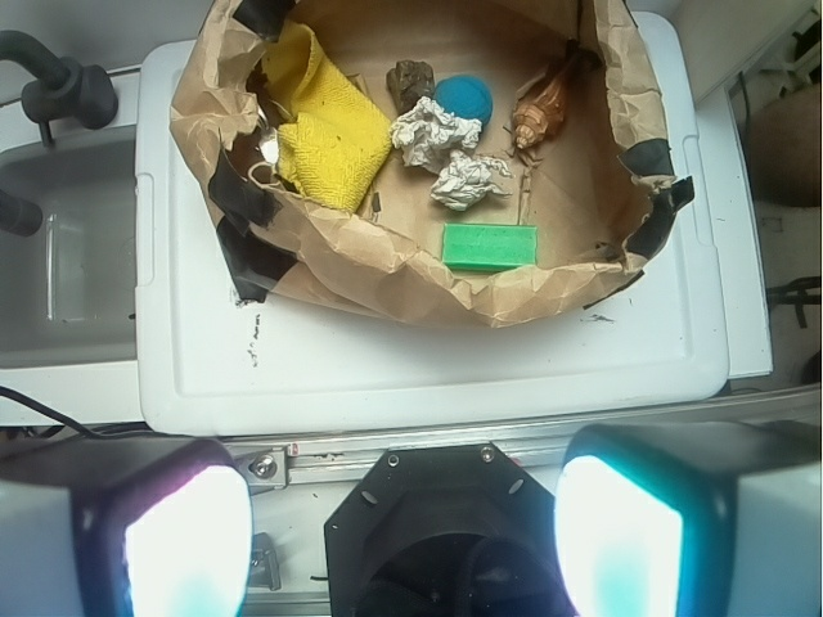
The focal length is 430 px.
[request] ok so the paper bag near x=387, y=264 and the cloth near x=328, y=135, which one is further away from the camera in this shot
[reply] cloth
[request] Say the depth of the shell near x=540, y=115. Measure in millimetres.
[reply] 267
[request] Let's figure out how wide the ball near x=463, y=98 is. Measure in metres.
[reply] 0.038
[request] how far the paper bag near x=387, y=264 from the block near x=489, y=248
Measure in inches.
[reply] 4.7
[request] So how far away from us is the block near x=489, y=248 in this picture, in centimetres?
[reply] 27.5
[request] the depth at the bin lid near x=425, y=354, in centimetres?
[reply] 29.0
